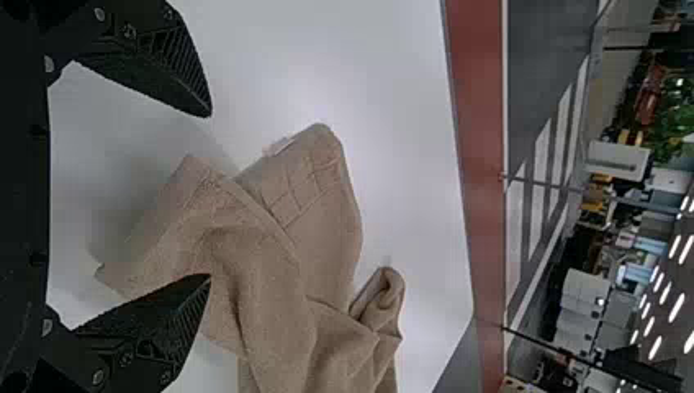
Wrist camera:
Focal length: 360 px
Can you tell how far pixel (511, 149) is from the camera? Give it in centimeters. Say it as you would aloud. three hundred fifty-four centimetres
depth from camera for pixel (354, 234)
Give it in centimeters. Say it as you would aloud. thirty-nine centimetres
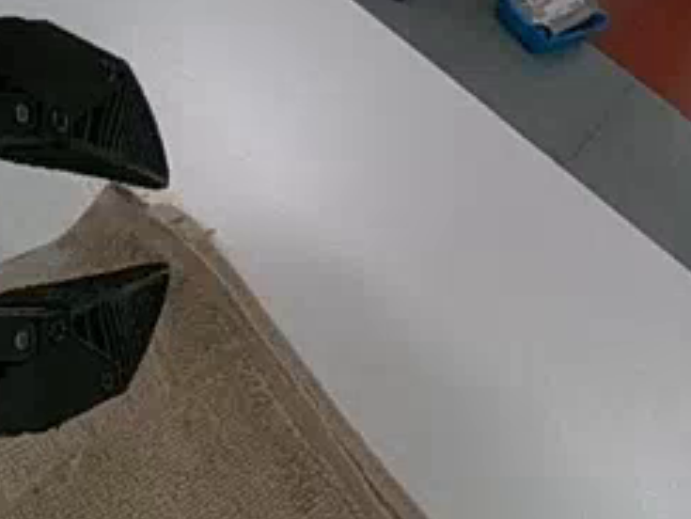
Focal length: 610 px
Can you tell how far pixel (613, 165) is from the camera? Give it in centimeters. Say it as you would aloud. one hundred fifty-seven centimetres
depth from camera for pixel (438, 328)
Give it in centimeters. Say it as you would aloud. twenty-seven centimetres
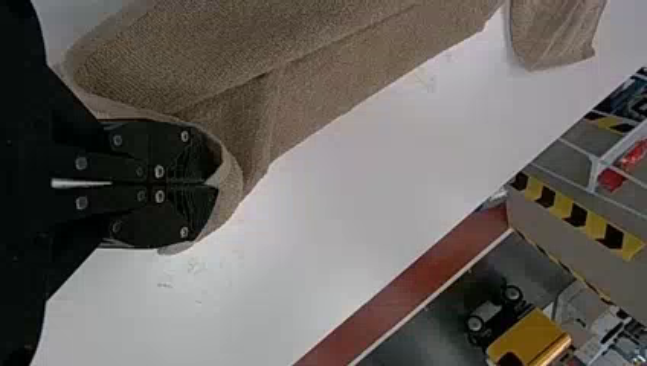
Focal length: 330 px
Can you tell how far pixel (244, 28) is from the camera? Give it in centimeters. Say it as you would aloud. twenty-three centimetres
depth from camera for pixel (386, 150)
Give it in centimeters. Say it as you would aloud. thirty-eight centimetres
